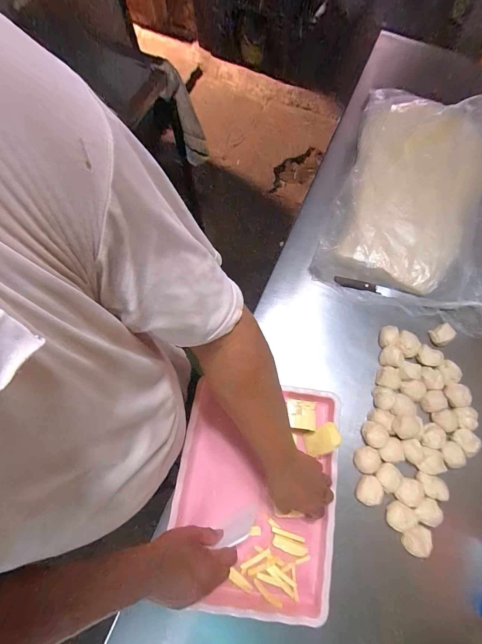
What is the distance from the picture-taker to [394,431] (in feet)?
1.613

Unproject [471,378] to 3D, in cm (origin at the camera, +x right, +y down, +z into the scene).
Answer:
(49.2, 12.5, 55.8)

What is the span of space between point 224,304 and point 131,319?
89 millimetres

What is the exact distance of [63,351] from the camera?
180mm

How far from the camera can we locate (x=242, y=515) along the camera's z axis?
47.8 centimetres

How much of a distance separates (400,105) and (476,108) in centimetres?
17.5

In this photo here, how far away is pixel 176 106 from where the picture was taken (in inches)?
40.68

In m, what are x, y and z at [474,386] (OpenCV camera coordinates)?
(0.499, 0.141, 0.554)

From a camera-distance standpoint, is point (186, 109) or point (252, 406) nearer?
point (252, 406)

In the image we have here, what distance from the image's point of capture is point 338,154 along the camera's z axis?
830mm

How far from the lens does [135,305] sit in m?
0.225

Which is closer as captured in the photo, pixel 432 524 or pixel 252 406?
pixel 252 406

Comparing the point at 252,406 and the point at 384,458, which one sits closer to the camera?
the point at 252,406

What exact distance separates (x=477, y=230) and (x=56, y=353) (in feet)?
2.799

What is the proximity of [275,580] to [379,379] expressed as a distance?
40.8 cm

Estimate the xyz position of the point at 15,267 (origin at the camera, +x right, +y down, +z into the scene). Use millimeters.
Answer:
(-107, -24, 153)

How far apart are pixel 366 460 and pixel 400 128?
2.692ft

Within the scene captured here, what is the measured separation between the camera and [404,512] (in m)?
0.449

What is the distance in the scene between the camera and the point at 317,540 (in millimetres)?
456

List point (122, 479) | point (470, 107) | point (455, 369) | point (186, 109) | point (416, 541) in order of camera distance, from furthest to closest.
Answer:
point (186, 109)
point (470, 107)
point (455, 369)
point (416, 541)
point (122, 479)

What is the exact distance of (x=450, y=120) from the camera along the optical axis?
27.49 inches

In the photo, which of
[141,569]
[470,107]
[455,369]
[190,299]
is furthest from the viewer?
[470,107]

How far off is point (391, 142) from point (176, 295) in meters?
0.839
